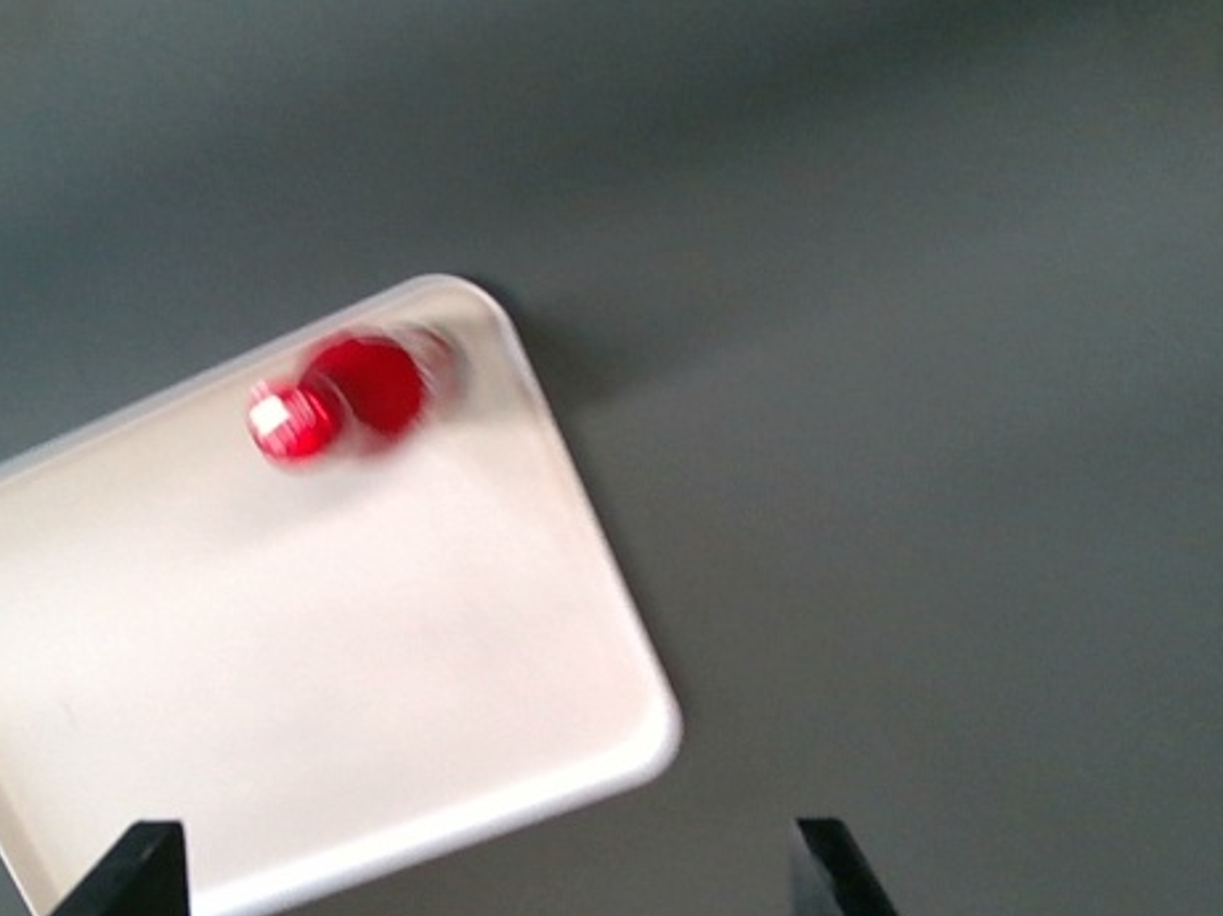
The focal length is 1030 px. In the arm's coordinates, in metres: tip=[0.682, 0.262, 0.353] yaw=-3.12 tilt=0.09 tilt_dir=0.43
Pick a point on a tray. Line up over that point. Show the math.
Tray: at (266, 646)
Spot straight below the gripper: (582, 488)
Gap right in the picture ≈ -0.155 m
Gap up in the picture ≈ -0.077 m
Picture right, in the arm's axes = (cos(yaw), sin(yaw)) = (cos(-3.12), sin(-3.12)) = (-1.000, -0.022)
Picture up, in the arm's axes = (-sin(yaw), cos(yaw)) = (0.022, -1.000)
Move = gap right × picture right + gap up × picture up = -0.155 × (-1.000, -0.022) + (-0.077) × (0.022, -1.000) = (0.153, 0.080) m
New position = tip + move = (0.682, 0.262) + (0.153, 0.080) = (0.835, 0.342) m
Length of the move = √(0.153² + 0.080²) = 0.173 m
Lined up to begin with (within 0.02 m)? 0.173 ≥ 0.02, so no
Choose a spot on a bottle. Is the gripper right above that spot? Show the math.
Bottle: at (351, 391)
Spot straight below the gripper: (582, 488)
Gap right in the picture ≈ -0.088 m
Gap up in the picture ≈ 0.051 m
Picture right, in the arm's axes = (cos(yaw), sin(yaw)) = (cos(-3.12), sin(-3.12)) = (-1.000, -0.022)
Picture up, in the arm's axes = (-sin(yaw), cos(yaw)) = (0.022, -1.000)
Move = gap right × picture right + gap up × picture up = -0.088 × (-1.000, -0.022) + 0.051 × (0.022, -1.000) = (0.089, -0.049) m
New position = tip + move = (0.682, 0.262) + (0.089, -0.049) = (0.771, 0.213) m
Length of the move = √(0.089² + (-0.049)²) = 0.102 m
Lined up (within 0.02 m)? 0.102 ≥ 0.02, so no
